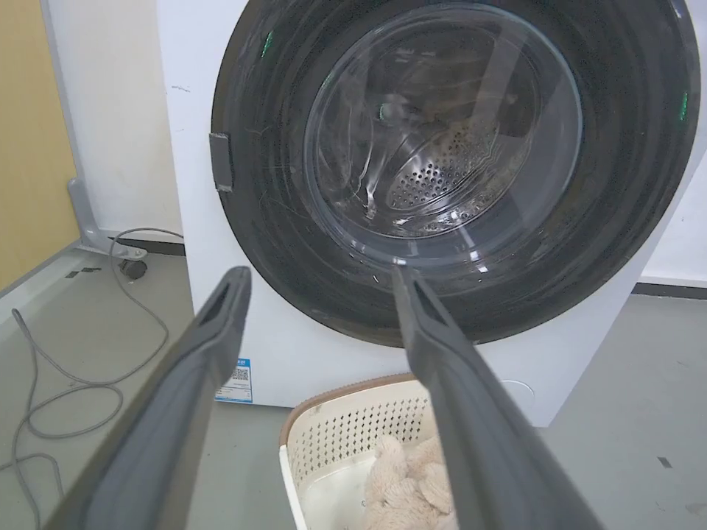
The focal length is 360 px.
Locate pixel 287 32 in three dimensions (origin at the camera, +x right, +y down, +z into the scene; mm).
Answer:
(-62, -220, 328)

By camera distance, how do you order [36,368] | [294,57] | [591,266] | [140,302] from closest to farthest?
1. [294,57]
2. [591,266]
3. [36,368]
4. [140,302]

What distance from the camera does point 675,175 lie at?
37.0 centimetres

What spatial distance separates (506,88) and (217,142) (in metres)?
0.330

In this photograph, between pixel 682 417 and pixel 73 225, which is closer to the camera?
pixel 682 417

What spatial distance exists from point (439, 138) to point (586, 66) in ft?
0.548

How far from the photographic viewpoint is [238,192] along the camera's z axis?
15.44 inches

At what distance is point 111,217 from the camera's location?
102.4 cm

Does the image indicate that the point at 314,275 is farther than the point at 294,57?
Yes

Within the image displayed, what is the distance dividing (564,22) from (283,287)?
0.411 metres

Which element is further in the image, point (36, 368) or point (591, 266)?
point (36, 368)

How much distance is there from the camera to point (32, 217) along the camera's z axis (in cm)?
80.3

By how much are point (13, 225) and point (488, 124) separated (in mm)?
997

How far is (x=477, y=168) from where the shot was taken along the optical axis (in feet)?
1.590

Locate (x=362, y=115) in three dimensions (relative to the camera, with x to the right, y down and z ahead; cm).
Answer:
(1.1, -18.1, 43.3)

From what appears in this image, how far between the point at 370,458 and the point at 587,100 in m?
0.583

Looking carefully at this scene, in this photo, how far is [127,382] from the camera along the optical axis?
0.680 metres

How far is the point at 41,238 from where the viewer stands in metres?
0.834

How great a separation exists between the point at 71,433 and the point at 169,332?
0.875 feet

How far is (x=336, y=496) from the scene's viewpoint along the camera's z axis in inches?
21.63

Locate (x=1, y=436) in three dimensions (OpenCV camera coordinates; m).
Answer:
(-0.600, 0.294, 0.557)

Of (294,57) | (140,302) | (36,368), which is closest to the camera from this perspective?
(294,57)

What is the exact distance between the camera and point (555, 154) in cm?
43.0
